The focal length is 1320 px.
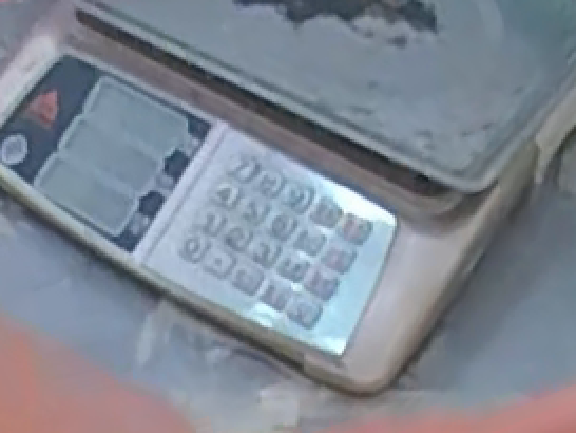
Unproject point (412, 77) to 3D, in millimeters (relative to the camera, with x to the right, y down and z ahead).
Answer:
(77, -87, 837)

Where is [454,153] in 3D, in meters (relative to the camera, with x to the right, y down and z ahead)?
(0.100, -0.038, 0.808)

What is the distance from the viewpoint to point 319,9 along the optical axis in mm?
894

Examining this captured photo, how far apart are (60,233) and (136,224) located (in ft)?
0.203

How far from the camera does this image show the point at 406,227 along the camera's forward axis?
2.625ft

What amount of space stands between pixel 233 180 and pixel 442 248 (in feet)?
0.441

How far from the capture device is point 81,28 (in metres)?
0.894

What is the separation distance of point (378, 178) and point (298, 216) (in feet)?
0.176

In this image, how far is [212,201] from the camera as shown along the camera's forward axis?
0.819m

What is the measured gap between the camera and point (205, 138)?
83.6 centimetres

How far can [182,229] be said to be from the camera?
0.823 meters

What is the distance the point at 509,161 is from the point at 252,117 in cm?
16.0

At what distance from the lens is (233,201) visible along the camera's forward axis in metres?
0.818

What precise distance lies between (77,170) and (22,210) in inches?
1.89

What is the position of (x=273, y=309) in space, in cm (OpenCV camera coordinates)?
(-0.9, 5.6, 80.3)

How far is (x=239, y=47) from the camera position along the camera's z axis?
0.878 meters

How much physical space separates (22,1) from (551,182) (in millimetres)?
420

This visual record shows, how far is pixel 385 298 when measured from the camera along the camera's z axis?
79.9 cm
